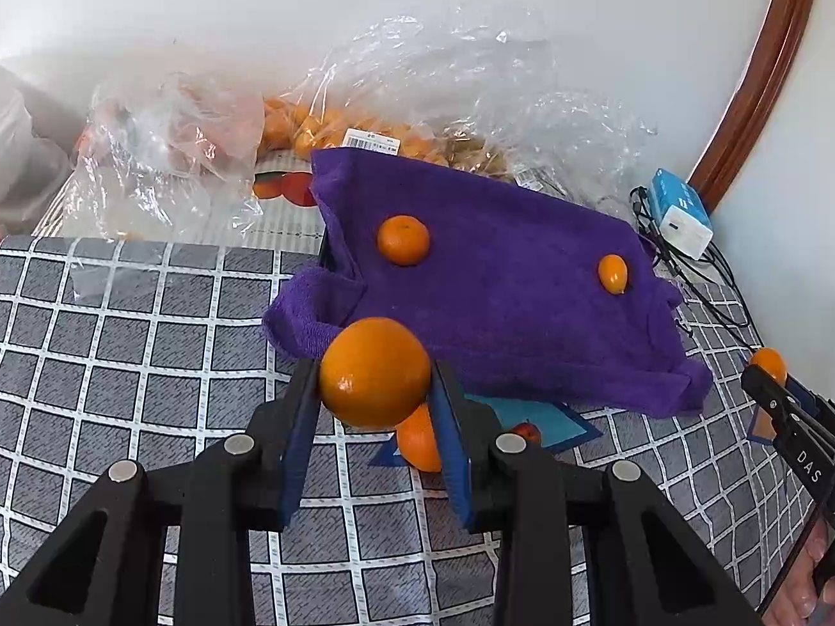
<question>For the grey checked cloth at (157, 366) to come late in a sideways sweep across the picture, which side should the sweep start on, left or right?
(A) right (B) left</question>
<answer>A</answer>
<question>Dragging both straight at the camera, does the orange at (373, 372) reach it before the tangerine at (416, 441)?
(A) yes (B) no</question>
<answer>A</answer>
